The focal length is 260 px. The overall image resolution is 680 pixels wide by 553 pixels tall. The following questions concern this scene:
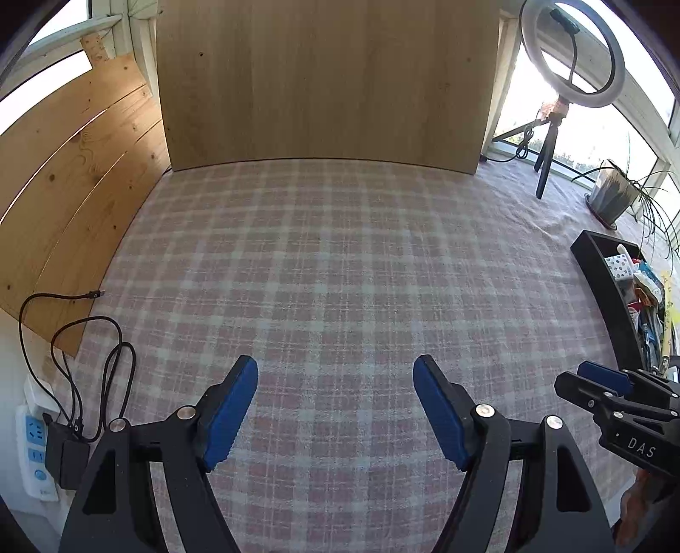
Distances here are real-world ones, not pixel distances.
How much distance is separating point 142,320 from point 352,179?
1.076 feet

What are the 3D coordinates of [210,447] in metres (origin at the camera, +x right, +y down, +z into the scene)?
(-0.036, 0.046, 0.059)

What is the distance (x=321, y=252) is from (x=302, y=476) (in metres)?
0.21

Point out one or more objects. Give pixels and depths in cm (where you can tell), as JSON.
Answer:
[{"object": "potted plant", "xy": [612, 200]}, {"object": "black cable", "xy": [120, 345]}, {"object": "ring light", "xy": [572, 55]}, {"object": "pink plaid tablecloth", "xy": [340, 264], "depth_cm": 26.8}, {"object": "cloth stand wooden boards", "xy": [323, 81], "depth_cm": 29.3}]

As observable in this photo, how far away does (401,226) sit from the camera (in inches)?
11.95

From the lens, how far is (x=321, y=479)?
0.16 metres

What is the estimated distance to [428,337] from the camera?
226 mm

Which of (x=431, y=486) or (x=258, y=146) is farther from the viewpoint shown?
(x=258, y=146)

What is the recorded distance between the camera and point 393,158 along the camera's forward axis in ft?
1.25

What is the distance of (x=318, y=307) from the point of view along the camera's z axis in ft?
0.79

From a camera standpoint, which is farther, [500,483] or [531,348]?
[531,348]

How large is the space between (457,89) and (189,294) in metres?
0.47

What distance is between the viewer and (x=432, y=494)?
0.491 ft

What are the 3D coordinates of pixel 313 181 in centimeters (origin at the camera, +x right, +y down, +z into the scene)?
(-3.2, -15.2, 34.9)

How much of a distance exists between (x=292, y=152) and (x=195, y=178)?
0.550ft

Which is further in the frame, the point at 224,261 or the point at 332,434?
the point at 224,261

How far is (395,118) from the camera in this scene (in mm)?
333

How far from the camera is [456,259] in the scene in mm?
279
